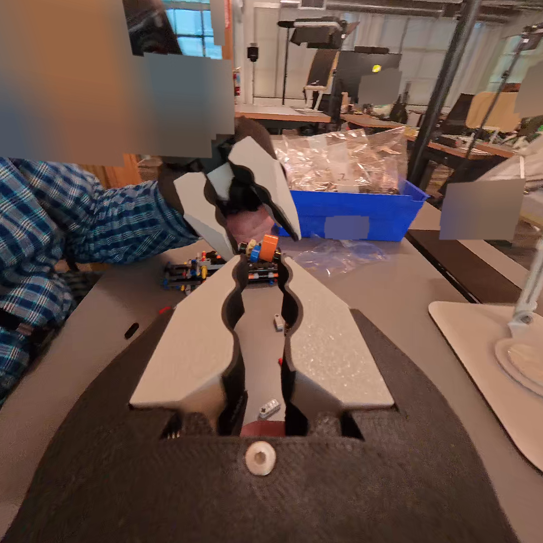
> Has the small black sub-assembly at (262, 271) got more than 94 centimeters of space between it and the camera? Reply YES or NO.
NO.
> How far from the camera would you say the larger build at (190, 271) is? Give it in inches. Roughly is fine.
16 inches.
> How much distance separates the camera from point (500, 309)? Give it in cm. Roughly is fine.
39 centimeters.
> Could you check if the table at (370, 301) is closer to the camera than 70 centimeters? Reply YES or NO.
YES.
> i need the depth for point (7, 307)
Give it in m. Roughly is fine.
0.25 meters.
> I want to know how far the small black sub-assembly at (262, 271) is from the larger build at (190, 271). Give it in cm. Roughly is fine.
11 centimeters.
